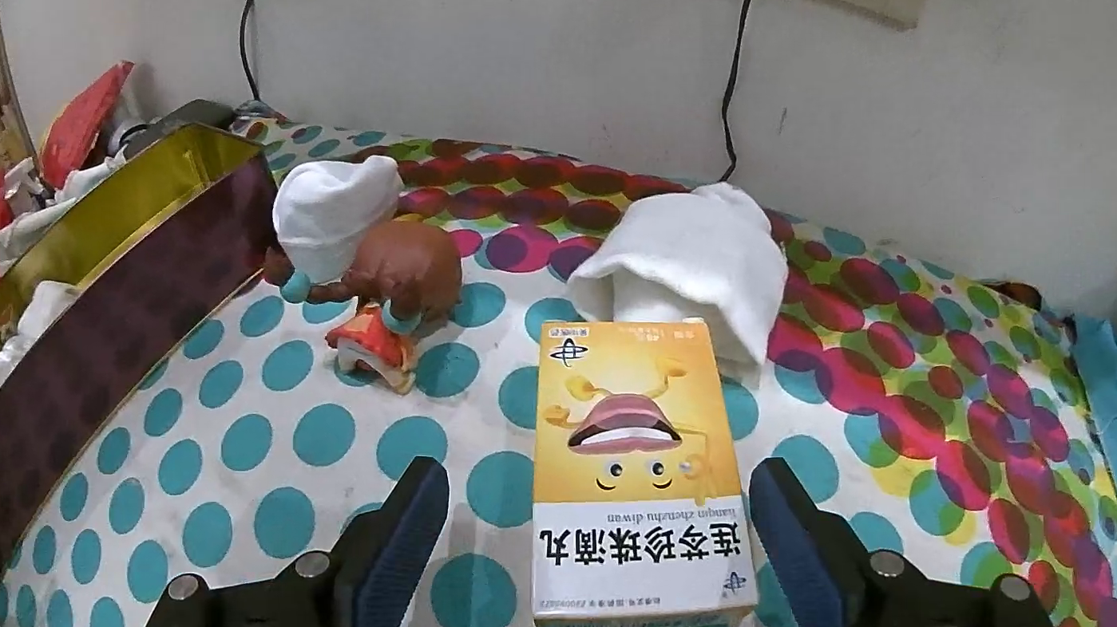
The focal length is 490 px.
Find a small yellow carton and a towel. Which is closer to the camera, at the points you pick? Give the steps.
Small yellow carton: at (641, 540), depth ≈ 10.1 cm
Towel: at (681, 256), depth ≈ 15.2 cm
Compare the depths: 10.1 < 15.2
Closer: small yellow carton
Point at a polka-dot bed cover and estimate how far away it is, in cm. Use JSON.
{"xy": [925, 404], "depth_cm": 16.1}
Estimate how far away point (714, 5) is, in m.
0.184
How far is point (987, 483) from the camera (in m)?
0.136
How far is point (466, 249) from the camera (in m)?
0.213
